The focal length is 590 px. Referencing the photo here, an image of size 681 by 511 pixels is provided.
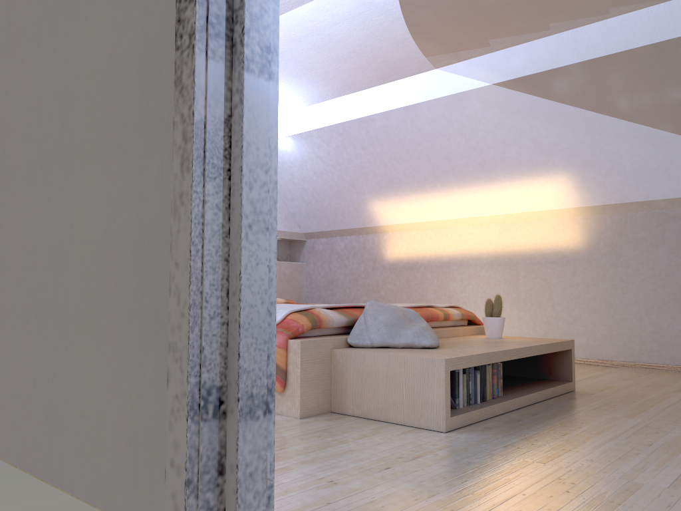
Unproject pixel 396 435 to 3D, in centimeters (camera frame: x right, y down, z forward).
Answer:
(23, 73, 241)

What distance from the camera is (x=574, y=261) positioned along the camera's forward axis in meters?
4.99

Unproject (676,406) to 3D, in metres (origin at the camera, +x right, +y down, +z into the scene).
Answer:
(1.74, 0.78, 3.06)

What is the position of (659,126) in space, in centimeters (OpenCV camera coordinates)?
(225, -91, 416)

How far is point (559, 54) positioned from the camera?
4171 millimetres

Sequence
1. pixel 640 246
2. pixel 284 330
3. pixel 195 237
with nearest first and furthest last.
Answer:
pixel 195 237 < pixel 284 330 < pixel 640 246

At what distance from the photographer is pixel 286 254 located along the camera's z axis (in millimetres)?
7266

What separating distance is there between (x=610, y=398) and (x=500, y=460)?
158 centimetres

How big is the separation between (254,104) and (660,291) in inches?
171

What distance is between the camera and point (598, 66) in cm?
410

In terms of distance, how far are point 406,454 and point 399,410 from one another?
486mm

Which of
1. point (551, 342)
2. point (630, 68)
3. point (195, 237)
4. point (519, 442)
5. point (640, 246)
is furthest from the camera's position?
point (640, 246)

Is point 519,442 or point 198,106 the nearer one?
point 198,106

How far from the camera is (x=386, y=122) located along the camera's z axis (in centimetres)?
534

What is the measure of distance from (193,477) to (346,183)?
17.0 ft

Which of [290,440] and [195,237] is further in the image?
[290,440]

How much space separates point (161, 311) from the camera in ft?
4.76

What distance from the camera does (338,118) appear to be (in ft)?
18.3

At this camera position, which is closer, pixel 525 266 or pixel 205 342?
pixel 205 342

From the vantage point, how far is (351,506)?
1.59 metres

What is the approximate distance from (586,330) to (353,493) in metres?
3.78

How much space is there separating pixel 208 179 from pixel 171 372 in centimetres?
37

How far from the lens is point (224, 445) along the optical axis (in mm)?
1115
